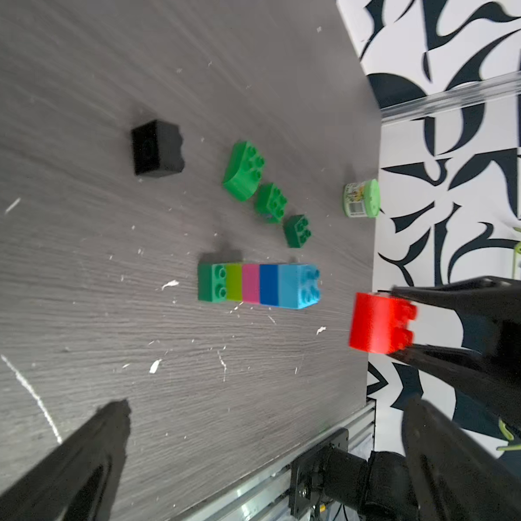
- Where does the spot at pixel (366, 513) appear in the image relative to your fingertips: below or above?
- Below
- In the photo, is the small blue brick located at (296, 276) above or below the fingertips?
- Above
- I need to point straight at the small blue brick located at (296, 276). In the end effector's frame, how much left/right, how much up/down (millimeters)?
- 27 millimeters right / 29 millimeters down
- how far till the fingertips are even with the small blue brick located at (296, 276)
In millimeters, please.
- About 132 millimeters
